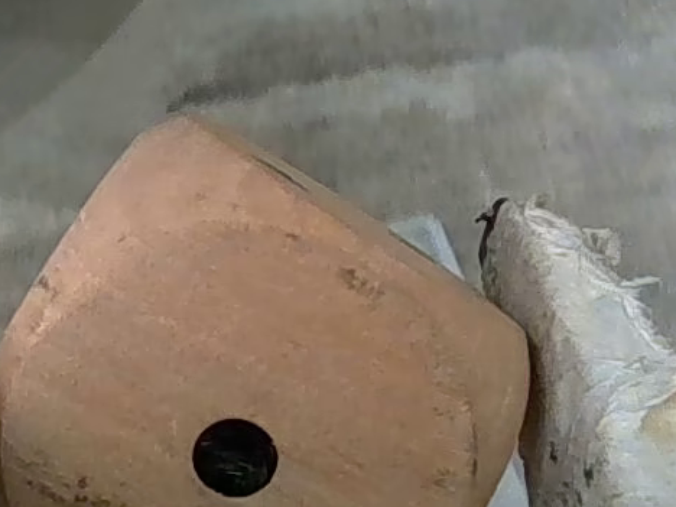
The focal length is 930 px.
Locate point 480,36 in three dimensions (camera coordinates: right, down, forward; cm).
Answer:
(11.3, -18.1, 82.8)

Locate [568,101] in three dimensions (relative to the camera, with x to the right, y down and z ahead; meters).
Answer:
(0.179, -0.121, 0.807)

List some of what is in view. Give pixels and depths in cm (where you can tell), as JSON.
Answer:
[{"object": "grey carpet", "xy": [673, 52], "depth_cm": 83.2}, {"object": "tan die", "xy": [241, 439]}]

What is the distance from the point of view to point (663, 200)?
0.78 meters

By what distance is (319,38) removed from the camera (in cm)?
81.8

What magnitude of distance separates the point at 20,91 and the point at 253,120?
20.4 cm

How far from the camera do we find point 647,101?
811 millimetres

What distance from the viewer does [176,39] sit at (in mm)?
809

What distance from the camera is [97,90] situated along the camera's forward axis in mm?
783

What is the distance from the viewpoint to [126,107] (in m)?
0.78

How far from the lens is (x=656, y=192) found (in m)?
0.78

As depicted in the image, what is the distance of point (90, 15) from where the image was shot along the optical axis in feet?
2.67
